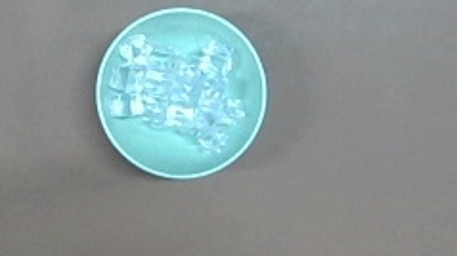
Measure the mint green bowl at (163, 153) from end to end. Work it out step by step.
True size ≈ 13.7 cm
Endpoints: (181, 8), (181, 178)
Size in the image = 178 - 8 = 170 px
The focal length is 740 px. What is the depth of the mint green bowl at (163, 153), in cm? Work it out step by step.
Distance = focal length * true size / size in the image = 740 * 13.7 / 170 = 59.6 cm
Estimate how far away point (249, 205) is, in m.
0.66
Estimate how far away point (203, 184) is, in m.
0.65
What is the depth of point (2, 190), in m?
0.64
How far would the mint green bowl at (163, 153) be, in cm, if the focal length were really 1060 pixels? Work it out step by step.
Distance = focal length * true size / size in the image = 1060 * 13.7 / 170 = 85.4 cm
